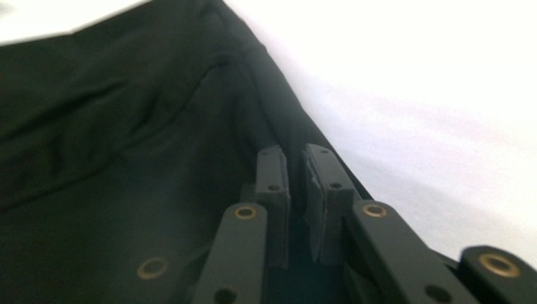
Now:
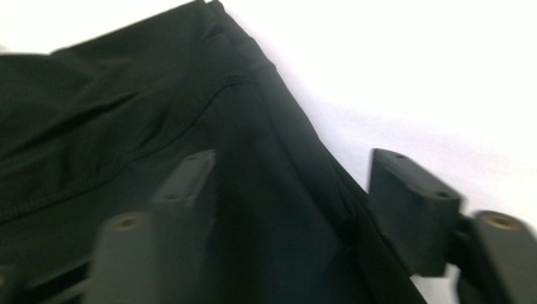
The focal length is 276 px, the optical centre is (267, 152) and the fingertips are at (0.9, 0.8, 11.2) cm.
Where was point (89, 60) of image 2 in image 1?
[85, 45]
